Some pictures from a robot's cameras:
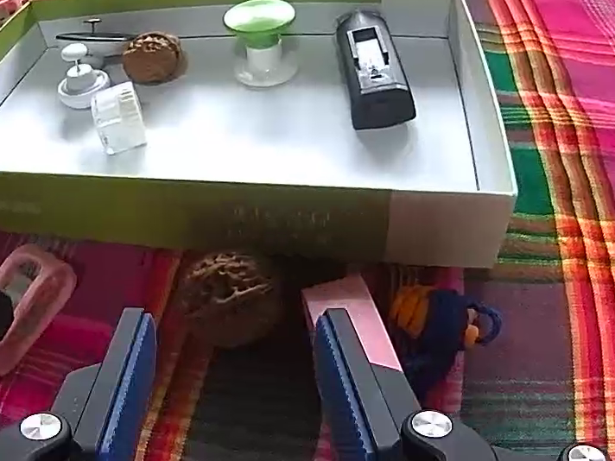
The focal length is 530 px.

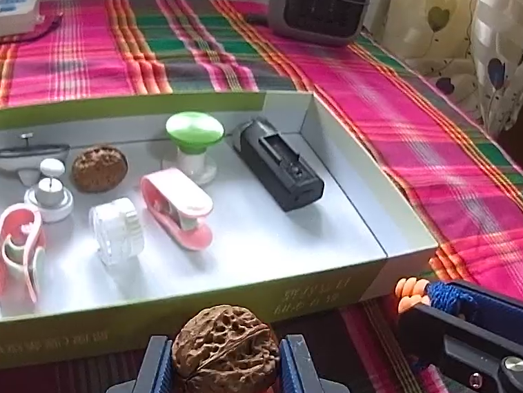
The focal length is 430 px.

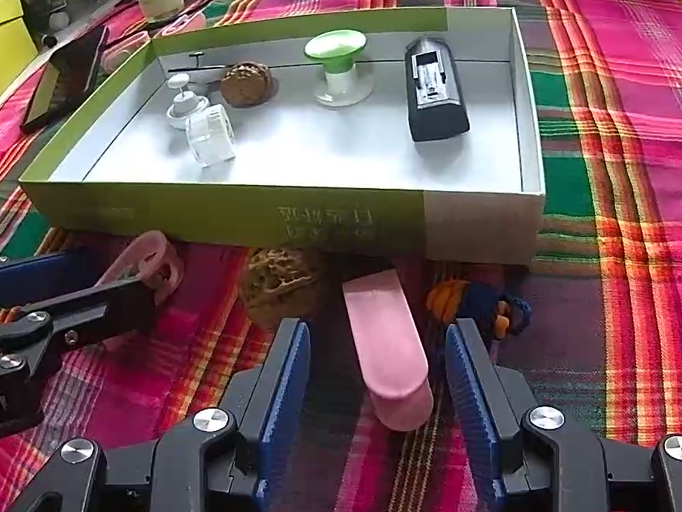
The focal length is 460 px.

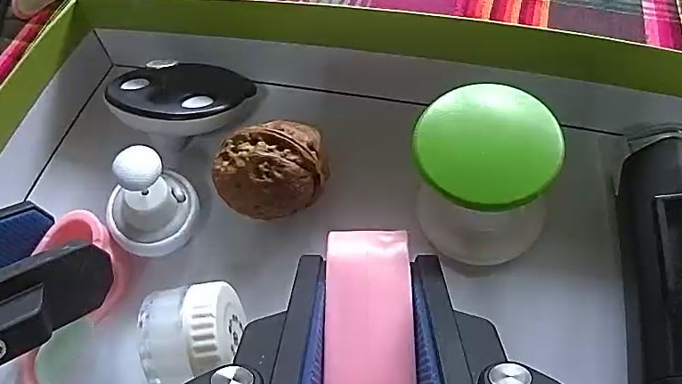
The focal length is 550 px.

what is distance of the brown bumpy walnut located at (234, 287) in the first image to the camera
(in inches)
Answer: Around 5.7 in.
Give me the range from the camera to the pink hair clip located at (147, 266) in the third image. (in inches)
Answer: It's 6.4 in away.
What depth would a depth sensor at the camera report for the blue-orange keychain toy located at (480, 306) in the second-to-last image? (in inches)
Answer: Maybe 5.2 in.
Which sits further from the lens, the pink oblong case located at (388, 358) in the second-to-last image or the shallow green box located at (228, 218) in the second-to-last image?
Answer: I think the shallow green box.
